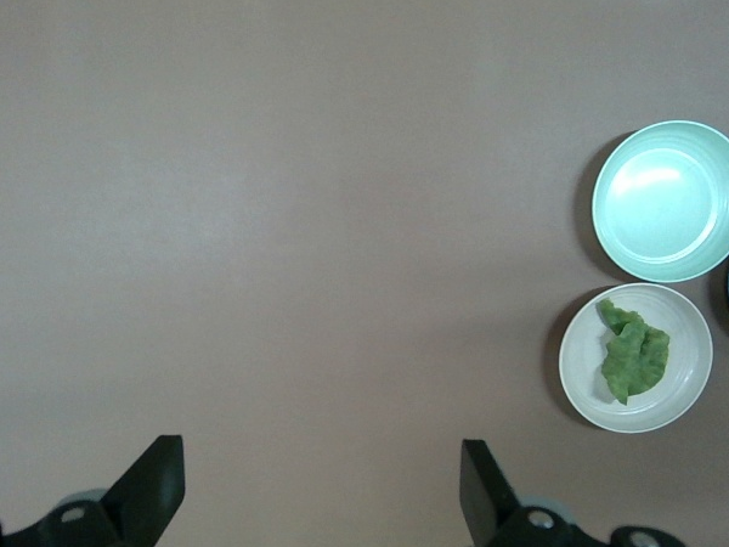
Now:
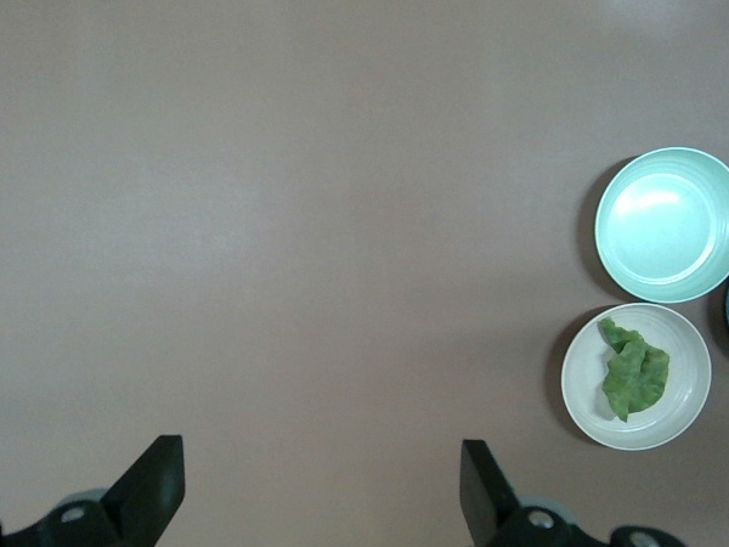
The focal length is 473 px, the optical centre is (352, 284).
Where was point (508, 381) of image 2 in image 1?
[505, 365]
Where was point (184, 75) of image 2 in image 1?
[164, 57]
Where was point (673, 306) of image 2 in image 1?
[673, 286]
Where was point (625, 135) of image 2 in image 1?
[622, 110]
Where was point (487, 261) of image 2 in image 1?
[482, 244]
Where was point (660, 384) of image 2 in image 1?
[660, 366]
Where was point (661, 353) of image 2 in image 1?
[661, 333]
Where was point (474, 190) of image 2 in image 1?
[467, 170]
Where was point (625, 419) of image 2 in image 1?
[624, 402]
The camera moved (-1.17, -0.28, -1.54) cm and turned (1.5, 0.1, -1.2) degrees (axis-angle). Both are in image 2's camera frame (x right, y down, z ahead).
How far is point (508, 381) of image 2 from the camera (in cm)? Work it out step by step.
Same point in image 1: (505, 365)
Lens distortion: small
With the camera's turn undone = (505, 365) rotated by (-1.5, -0.1, 1.2) degrees = (503, 381)
Disparity in x = 503 - 508 = -5 px, too small to triangulate
Depth ~ 63.8 cm
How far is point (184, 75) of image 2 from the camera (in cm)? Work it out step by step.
Same point in image 1: (164, 57)
Lens distortion: small
With the camera's turn undone = (164, 57) rotated by (-1.5, -0.1, 1.2) degrees = (170, 68)
Disparity in x = 170 - 184 = -14 px
Pixels from centre = 170 - 352 = -182 px
Depth = (focal length * move right - pixels from centre * move ahead) / disparity = (473 * (-1.17) - (-182) * (-1.54)) / (-14) = (-553.41 - 280.28) / (-14) = -833.69 / (-14) = 59.5 cm
